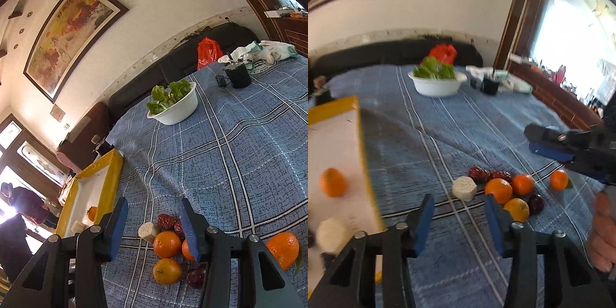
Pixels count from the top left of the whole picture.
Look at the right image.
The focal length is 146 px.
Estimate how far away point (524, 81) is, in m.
1.087
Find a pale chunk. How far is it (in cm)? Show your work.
Location: (464, 188)
Endpoints: (451, 189), (477, 189)
Size in the image = 477 − 451 = 26 px
Real size ≈ 3.1 cm
Depth = focal length × real size / size in the image = 146 × 3.1 / 26 = 17.4 cm
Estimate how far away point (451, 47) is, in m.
0.794
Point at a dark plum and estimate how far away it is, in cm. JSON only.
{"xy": [535, 203], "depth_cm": 16.9}
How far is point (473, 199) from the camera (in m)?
0.183
